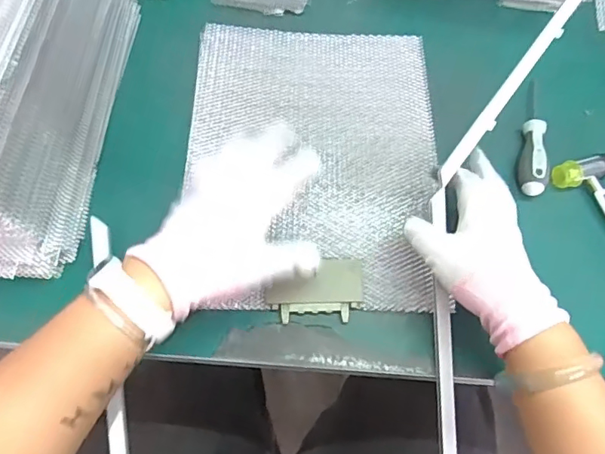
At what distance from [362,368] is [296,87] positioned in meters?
0.30

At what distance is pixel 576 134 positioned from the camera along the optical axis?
0.54m

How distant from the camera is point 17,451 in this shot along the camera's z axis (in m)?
0.30

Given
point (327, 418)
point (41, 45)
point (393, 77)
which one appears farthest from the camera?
point (327, 418)

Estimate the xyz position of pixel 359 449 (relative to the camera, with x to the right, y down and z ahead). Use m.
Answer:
(0.059, 0.231, 0.527)

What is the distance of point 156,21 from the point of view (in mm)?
592

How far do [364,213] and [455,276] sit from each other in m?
0.13

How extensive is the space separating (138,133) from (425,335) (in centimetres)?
35.6

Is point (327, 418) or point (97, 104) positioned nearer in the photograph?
point (97, 104)

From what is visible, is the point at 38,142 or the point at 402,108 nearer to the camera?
the point at 38,142

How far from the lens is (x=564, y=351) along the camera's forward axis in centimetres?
35.1

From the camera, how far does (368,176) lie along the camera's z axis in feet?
1.67

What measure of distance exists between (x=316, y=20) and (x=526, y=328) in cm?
42.5

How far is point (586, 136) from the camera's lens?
535 mm

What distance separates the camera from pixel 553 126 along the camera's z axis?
536mm

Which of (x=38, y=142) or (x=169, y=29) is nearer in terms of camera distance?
(x=38, y=142)

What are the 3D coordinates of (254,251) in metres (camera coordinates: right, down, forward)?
(-0.037, 0.019, 0.397)

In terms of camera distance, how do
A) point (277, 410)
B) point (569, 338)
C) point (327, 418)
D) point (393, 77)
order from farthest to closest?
point (277, 410), point (327, 418), point (393, 77), point (569, 338)

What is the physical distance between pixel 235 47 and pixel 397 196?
249 millimetres

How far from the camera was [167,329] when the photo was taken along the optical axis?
345 millimetres

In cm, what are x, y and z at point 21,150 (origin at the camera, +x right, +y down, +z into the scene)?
(-21.2, -5.8, 38.4)

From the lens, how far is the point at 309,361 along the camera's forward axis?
0.43 m

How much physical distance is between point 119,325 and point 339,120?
31.6cm
